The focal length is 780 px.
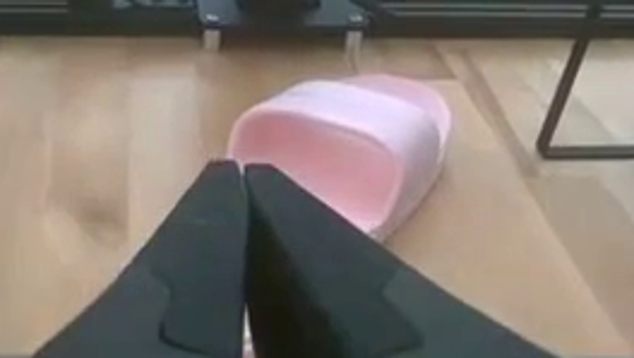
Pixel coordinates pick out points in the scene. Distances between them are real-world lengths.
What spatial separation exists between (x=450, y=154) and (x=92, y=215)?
0.227m

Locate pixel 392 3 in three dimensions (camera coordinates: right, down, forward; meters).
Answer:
(0.059, -0.141, 0.630)

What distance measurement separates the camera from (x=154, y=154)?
0.468 meters

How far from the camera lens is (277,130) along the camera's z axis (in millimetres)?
418

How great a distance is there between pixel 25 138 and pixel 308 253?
423mm

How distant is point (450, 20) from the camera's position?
62.5cm

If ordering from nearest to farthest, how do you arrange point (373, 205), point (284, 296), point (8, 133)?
point (284, 296)
point (373, 205)
point (8, 133)

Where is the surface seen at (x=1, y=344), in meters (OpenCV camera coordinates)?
(-0.143, 0.076, 0.346)

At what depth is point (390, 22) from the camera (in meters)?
0.612

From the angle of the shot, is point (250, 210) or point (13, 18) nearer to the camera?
point (250, 210)

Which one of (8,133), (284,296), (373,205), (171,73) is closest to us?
(284,296)

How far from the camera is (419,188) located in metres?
0.442

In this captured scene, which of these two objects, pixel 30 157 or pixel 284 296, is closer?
pixel 284 296

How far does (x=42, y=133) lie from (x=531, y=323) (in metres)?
0.294

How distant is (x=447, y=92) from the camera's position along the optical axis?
1.862 ft

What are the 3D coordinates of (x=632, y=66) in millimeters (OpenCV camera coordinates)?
(236, -88, 634)

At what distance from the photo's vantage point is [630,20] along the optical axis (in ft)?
2.180

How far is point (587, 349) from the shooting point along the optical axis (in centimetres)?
40.5

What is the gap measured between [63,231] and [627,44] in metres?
0.477

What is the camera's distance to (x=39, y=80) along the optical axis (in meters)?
0.513

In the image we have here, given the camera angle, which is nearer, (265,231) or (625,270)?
(265,231)

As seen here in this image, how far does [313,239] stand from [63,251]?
341 mm

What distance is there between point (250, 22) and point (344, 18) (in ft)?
0.236
